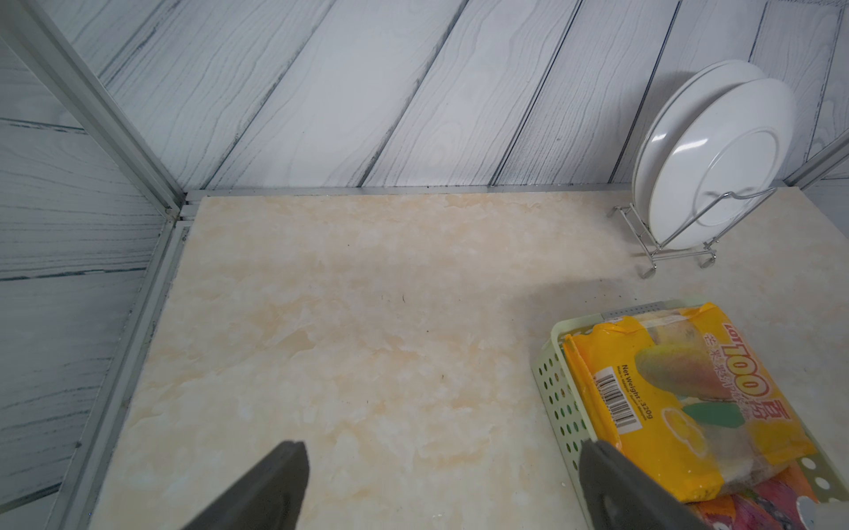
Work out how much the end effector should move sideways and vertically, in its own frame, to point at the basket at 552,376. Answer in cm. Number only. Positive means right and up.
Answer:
12.3, -13.5
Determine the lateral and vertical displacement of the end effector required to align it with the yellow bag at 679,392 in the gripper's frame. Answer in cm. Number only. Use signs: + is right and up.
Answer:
20.3, -10.0
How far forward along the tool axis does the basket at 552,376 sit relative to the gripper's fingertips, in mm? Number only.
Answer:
172
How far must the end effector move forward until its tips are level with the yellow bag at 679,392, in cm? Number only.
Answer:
11.8
